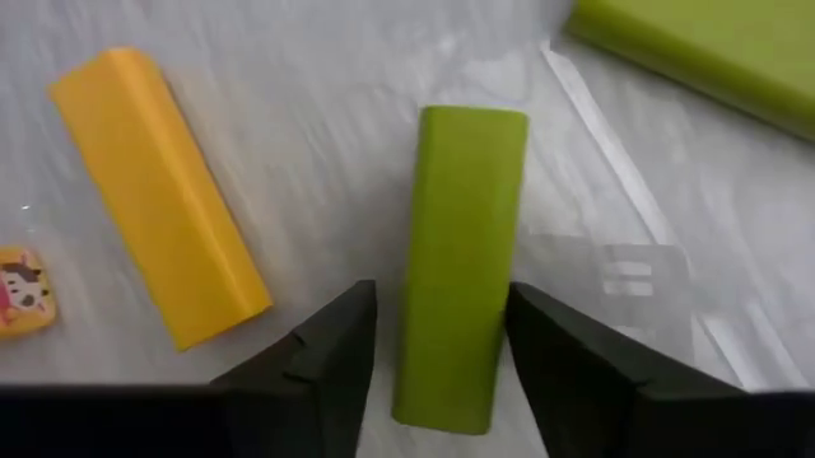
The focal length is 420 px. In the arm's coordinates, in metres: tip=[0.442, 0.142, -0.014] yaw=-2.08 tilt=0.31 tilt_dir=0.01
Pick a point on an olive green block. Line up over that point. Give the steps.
Olive green block: at (459, 255)
Where the gripper would land: (444, 300)
Gap right in the image ≈ 0.005 m
Gap up in the image ≈ 0.015 m
Image right, in the arm's axes = (cos(yaw), sin(yaw)) = (cos(-2.08), sin(-2.08)) = (-0.487, -0.873)
Image up, in the arm's axes = (-sin(yaw), cos(yaw)) = (0.873, -0.487)
Move = gap right × image right + gap up × image up = 0.005 × (-0.487, -0.873) + 0.015 × (0.873, -0.487) = (0.011, -0.012) m
New position = tip + move = (0.442, 0.142) + (0.011, -0.012) = (0.453, 0.130) m
Length of the move = √(0.011² + (-0.012)²) = 0.016 m
Lined up to begin with (within 0.02 m)? 0.016 < 0.02, so yes
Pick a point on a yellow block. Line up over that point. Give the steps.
Yellow block: at (159, 191)
Where the gripper would land: (444, 300)
Gap right in the image ≈ -0.064 m
Gap up in the image ≈ 0.028 m
Image right, in the arm's axes = (cos(yaw), sin(yaw)) = (cos(-2.08), sin(-2.08)) = (-0.487, -0.873)
Image up, in the arm's axes = (-sin(yaw), cos(yaw)) = (0.873, -0.487)
Move = gap right × image right + gap up × image up = -0.064 × (-0.487, -0.873) + 0.028 × (0.873, -0.487) = (0.056, 0.042) m
New position = tip + move = (0.442, 0.142) + (0.056, 0.042) = (0.498, 0.184) m
Length of the move = √(0.056² + 0.042²) = 0.070 m
Lined up to begin with (within 0.02 m)? 0.070 ≥ 0.02, so no
